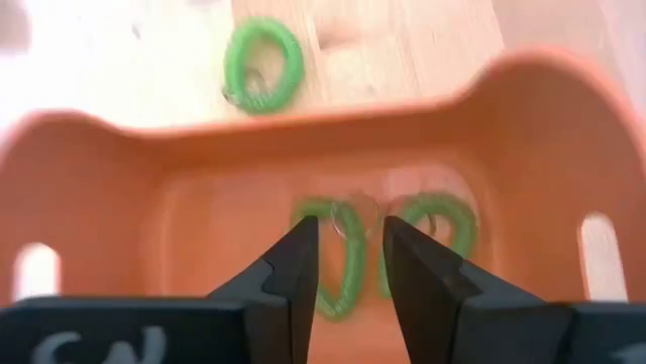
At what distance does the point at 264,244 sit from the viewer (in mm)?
170

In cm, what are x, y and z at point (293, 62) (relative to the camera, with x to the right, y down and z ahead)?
(-1.6, -6.5, 17.8)

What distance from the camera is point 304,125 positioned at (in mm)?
130

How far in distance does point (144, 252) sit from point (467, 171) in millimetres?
171

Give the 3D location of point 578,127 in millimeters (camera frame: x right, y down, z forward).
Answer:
(72, -15, 91)

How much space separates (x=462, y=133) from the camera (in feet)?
0.455

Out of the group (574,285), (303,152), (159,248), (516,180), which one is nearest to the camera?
(574,285)

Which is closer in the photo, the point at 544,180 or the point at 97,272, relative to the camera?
the point at 544,180

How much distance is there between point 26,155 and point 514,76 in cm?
16.5

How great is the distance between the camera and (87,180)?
13.8 cm

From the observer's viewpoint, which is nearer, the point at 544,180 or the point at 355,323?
the point at 544,180

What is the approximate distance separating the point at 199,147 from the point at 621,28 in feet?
0.679

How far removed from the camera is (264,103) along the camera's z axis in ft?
0.586

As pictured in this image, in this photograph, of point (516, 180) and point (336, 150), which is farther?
point (336, 150)

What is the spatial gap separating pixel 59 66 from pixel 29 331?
9.57 inches

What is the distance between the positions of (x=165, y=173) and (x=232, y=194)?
0.036 meters

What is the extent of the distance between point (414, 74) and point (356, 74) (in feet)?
0.098

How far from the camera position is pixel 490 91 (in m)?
0.107

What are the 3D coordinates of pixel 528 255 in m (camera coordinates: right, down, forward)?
(0.083, 0.029, 0.132)

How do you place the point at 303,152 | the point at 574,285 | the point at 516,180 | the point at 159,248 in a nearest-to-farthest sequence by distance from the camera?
the point at 574,285 < the point at 516,180 < the point at 303,152 < the point at 159,248

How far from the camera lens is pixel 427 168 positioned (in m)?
0.159

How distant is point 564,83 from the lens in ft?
0.287

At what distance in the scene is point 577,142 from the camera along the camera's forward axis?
3.67 inches
